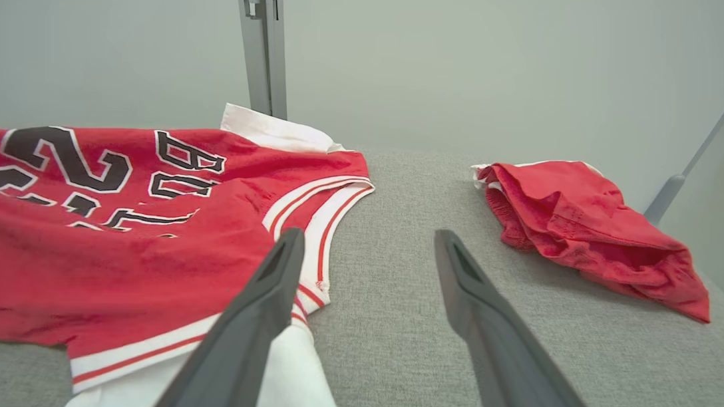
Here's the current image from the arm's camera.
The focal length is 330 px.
distance from camera to the spot at pixel column 542, row 289? Give it in mm. No need to be exact. Write numbers in words. two hundred forty-six millimetres
Based on this photo, what's the distance between the spot at pixel column 542, row 289 and the red shorts at column 583, row 225? Give it in mm. No need to be exact. Write numbers in words. fifty-seven millimetres
Would the spot at pixel column 634, row 201 be farther from the viewpoint than the spot at pixel column 568, row 258? Reply YES or NO. YES
The red shorts at column 583, row 225 — depth? Give it in mm. No need to be exact. Write numbers in words. two hundred twenty-three millimetres
